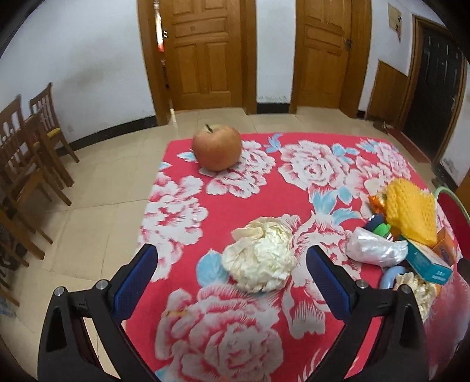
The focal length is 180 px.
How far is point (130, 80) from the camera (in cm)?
121.1
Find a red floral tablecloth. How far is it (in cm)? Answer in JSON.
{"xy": [235, 212], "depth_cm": 21.0}
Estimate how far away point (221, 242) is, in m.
0.184
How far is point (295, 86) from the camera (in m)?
1.483
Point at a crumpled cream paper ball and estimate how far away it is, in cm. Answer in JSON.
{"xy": [260, 257], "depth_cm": 12.2}
